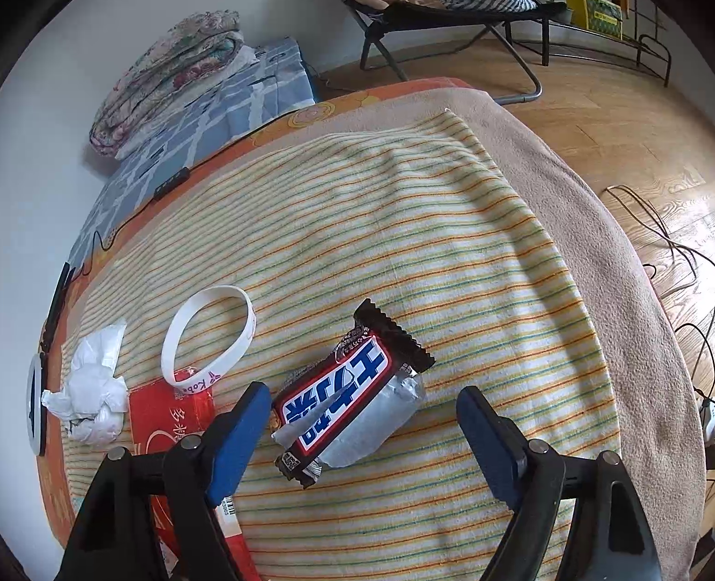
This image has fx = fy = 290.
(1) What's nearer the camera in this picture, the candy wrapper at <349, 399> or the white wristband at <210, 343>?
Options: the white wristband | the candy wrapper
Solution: the candy wrapper
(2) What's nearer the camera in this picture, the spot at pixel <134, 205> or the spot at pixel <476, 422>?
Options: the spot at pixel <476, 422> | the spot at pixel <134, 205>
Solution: the spot at pixel <476, 422>
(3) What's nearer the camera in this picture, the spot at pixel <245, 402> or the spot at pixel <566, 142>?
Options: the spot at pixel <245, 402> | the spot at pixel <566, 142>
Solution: the spot at pixel <245, 402>
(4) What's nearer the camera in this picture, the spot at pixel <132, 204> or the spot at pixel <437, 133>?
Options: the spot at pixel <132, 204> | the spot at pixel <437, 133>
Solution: the spot at pixel <437, 133>
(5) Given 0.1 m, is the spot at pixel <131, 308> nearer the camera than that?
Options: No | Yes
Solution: No
